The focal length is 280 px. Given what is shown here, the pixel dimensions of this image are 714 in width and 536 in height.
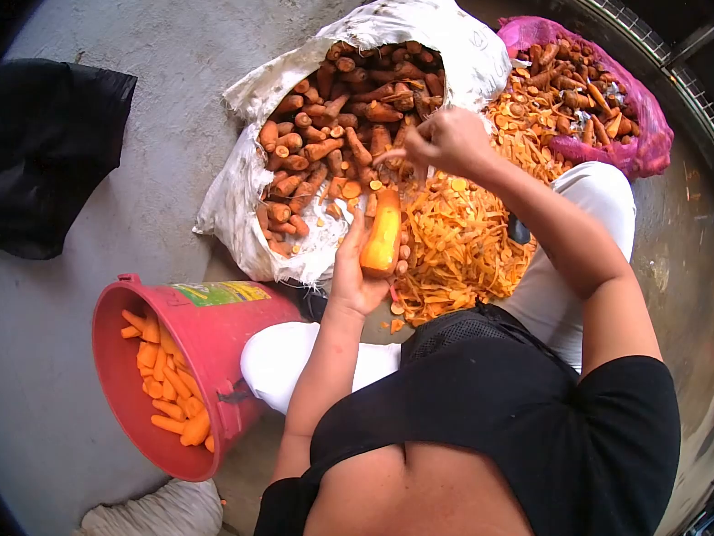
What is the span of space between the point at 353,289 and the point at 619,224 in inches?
14.22

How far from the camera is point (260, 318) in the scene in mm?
641

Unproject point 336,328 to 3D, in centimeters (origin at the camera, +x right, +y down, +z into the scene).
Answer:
(-2.4, 7.2, 32.7)

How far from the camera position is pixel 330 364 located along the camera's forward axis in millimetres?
327

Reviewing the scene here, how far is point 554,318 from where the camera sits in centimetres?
31.4

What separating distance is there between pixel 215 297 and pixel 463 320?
49.0 cm

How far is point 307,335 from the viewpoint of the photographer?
413 mm

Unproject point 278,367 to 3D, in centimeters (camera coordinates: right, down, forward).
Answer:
(-11.5, 14.4, 37.8)

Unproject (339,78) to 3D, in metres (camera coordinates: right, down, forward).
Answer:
(-0.058, -0.545, 0.668)

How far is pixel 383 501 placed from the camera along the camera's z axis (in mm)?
171

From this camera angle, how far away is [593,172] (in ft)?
0.820

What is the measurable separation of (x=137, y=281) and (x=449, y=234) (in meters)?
0.701

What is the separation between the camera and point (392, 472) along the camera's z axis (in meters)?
0.197

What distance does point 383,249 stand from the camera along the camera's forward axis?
0.313 m

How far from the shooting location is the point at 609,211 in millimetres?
238

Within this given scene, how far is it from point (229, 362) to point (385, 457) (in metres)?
0.337

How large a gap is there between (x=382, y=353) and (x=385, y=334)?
1.334ft

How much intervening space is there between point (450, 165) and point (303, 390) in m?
0.323
